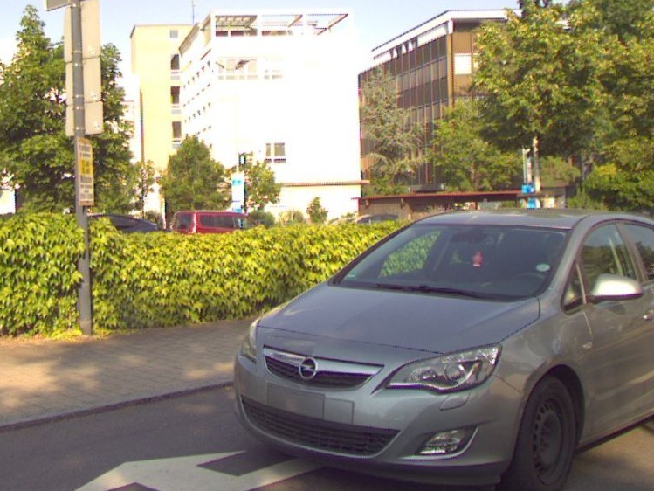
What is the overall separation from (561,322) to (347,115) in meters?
72.4

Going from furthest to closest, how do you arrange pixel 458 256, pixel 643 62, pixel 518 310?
pixel 643 62, pixel 458 256, pixel 518 310

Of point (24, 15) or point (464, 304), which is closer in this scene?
point (464, 304)

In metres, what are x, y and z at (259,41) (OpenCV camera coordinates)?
(-5.72, -16.75, 74.24)

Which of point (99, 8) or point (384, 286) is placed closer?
point (384, 286)

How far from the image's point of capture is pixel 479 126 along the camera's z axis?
16.2 meters

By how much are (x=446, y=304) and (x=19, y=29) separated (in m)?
15.3

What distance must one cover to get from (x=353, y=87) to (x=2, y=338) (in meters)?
70.0

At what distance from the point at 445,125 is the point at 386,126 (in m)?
5.32

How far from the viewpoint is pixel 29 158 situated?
1743 cm

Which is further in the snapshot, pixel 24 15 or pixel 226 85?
pixel 226 85

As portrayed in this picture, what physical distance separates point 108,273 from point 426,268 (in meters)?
3.95

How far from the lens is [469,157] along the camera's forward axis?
75156 mm

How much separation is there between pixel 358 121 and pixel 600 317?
7230 centimetres

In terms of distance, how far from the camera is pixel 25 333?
28.2 feet

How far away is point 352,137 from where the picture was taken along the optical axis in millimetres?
76791

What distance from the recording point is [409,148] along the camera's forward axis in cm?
7909

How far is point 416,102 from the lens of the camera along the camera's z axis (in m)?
79.2

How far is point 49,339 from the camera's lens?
8.41 m

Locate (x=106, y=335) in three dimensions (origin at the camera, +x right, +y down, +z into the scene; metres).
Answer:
(-2.31, 0.93, 8.96)

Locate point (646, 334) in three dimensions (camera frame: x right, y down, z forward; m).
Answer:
(1.82, 0.49, 5.79)

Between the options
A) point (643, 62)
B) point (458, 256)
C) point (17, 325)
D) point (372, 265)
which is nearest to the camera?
point (372, 265)

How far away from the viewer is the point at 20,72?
16.9 metres
